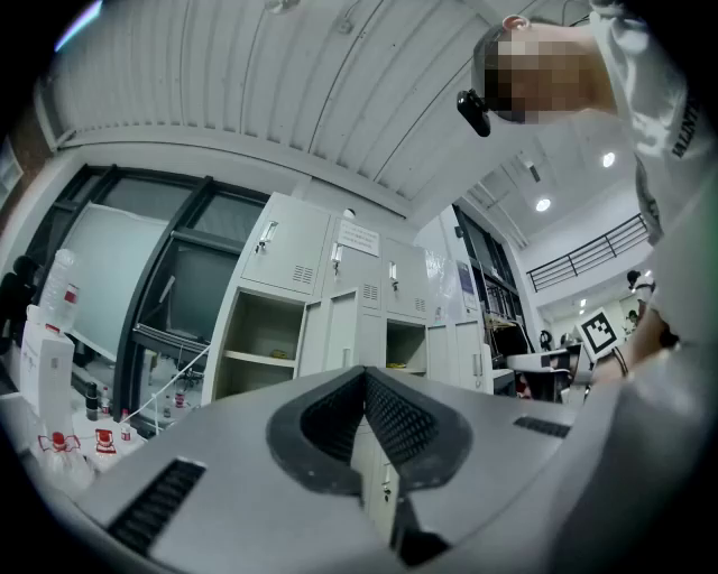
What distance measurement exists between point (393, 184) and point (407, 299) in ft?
4.83

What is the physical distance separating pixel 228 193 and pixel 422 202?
79.93 inches

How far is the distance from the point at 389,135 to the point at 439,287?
4.531ft

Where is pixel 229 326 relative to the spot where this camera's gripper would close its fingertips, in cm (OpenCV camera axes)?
(-43.7, 8.1, 35.4)

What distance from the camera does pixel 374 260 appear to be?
2.623 ft

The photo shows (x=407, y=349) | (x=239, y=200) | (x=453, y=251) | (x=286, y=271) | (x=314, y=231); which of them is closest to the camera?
(x=286, y=271)

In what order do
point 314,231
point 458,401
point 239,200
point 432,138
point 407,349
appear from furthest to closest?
point 239,200, point 432,138, point 407,349, point 314,231, point 458,401

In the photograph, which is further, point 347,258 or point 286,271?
point 347,258

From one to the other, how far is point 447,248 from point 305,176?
1.86 meters

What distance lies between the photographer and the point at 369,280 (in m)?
0.74

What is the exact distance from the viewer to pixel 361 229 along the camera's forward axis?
2.752ft

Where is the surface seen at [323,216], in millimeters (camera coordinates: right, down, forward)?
(-176, -326, 758)

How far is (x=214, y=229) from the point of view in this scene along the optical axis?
3.929 ft

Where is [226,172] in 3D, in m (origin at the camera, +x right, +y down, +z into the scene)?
(-1.299, -1.099, 1.189)

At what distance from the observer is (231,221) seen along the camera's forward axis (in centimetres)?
129.8

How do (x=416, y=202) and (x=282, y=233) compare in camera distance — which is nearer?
(x=282, y=233)

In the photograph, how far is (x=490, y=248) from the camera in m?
4.02

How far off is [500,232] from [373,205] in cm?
486.0

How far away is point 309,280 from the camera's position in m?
0.62

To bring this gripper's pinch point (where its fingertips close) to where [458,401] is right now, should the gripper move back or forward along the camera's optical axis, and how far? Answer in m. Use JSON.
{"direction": "back", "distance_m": 0.050}

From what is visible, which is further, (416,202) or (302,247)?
(416,202)

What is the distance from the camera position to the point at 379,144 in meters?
1.28

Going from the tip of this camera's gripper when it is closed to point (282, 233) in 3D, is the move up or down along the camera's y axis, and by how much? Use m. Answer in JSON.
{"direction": "up", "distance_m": 0.264}

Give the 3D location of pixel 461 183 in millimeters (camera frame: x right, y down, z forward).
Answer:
(926, -945, 1284)

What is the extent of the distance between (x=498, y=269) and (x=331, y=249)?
15.800 ft

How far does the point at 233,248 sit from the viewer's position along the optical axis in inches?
44.58

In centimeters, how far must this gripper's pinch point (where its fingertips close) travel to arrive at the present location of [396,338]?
98.4
